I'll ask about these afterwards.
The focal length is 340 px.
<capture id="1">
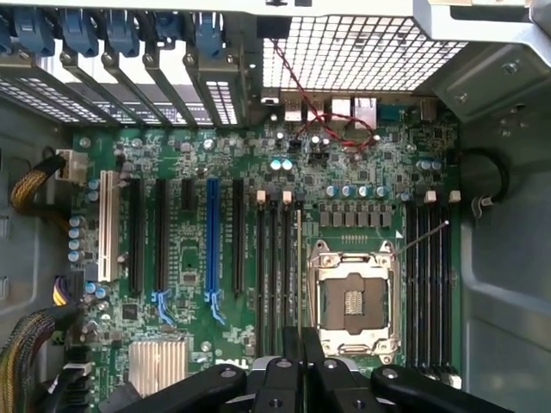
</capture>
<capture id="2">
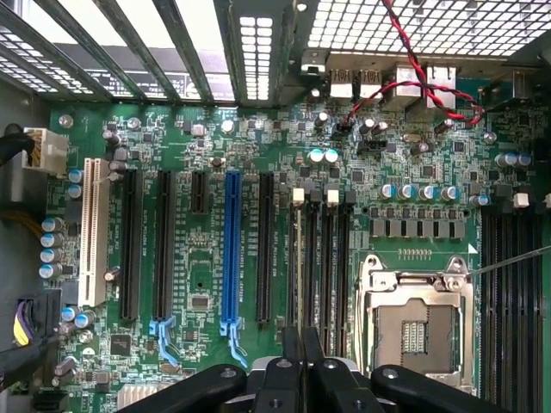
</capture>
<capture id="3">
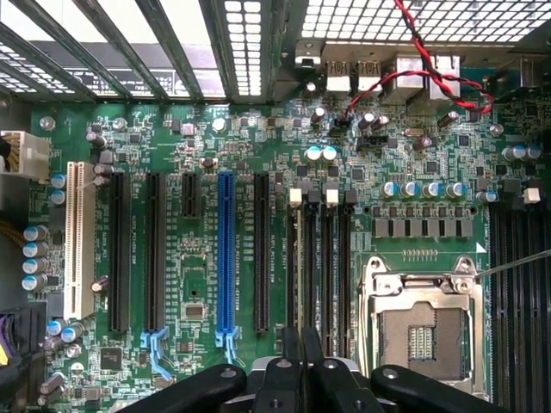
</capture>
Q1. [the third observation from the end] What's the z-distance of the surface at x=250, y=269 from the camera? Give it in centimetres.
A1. 27.9 cm

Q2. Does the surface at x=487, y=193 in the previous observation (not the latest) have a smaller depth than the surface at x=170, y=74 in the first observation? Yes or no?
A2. no

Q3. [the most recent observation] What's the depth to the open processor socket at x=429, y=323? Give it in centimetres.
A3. 20.1 cm

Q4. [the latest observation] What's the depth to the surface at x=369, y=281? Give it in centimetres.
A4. 20.1 cm

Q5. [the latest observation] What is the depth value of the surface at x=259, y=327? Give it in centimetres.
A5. 19.6 cm

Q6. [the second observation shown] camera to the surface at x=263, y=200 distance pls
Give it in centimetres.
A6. 20.8 cm

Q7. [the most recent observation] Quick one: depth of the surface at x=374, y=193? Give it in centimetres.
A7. 20.5 cm

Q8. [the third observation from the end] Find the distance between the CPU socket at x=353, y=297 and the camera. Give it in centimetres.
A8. 27.9 cm

